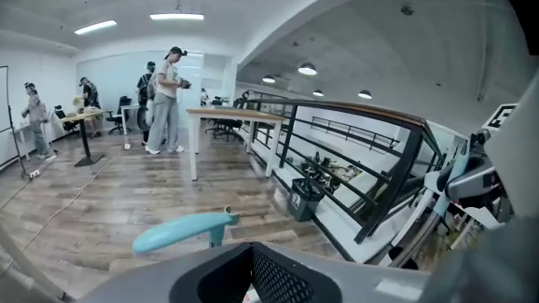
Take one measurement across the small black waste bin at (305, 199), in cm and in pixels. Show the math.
Real size ≈ 31.4 cm
Edges: (293, 215), (310, 184)
Size in the image = √((310 - 293)² + (215 - 184)²) = 35 px
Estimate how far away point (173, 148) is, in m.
2.198
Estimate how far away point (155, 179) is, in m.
1.398
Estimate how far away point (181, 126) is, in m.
4.095
